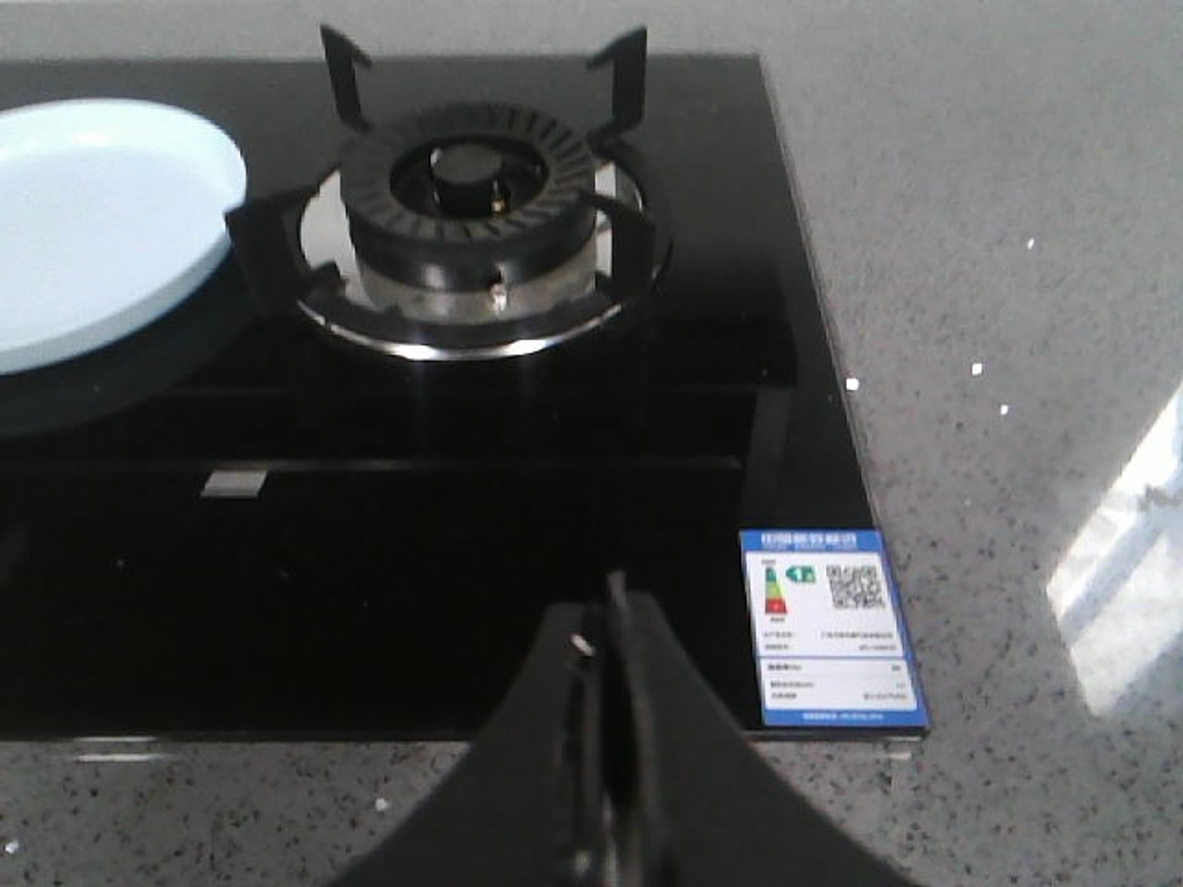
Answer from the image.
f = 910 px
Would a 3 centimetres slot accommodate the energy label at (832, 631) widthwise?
no
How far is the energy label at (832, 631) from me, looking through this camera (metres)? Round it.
0.28 metres
